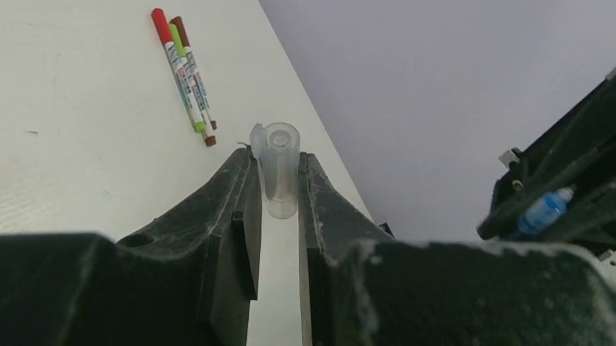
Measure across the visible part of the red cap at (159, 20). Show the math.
Actual size: about 3.9 cm
Edge pixels: (155, 8), (167, 42)
Size in the image = sqrt((167 - 155)^2 + (42 - 8)^2) = 36 px
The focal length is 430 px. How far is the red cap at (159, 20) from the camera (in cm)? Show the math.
Depth = focal length * actual size / size in the image = 430 * 3.9 / 36 = 46.6 cm
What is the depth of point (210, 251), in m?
0.065
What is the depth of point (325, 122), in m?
0.839
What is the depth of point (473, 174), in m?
0.769
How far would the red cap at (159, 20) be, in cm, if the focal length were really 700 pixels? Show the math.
Depth = focal length * actual size / size in the image = 700 * 3.9 / 36 = 75.8 cm
